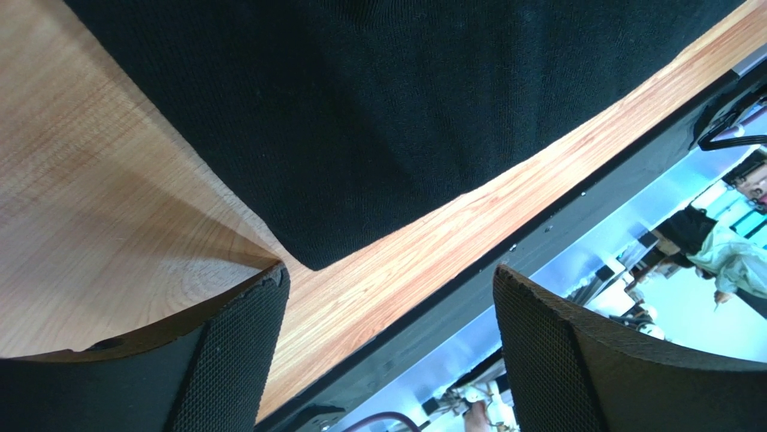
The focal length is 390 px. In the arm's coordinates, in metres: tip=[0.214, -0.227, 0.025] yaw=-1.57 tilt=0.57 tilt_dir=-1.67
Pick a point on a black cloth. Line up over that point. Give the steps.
Black cloth: pixel (355, 107)
Going straight down, the gripper lands at: (357, 227)
Offset right in the image ≈ -0.004 m
Offset up in the image ≈ 0.073 m
Image right, in the arm's axes = (cos(yaw), sin(yaw)) = (cos(-1.57), sin(-1.57)) = (0.001, -1.000)
Image up, in the arm's axes = (-sin(yaw), cos(yaw)) = (1.000, 0.001)
Move = offset right × image right + offset up × image up = -0.004 × (0.001, -1.000) + 0.073 × (1.000, 0.001) = (0.073, 0.004) m
Target = tip + move = (0.214, -0.227) + (0.073, 0.004) = (0.287, -0.223) m
Distance to move = √(0.073² + 0.004²) = 0.073 m
Lined up already (within 0.02 m)? 0.073 ≥ 0.02, so no
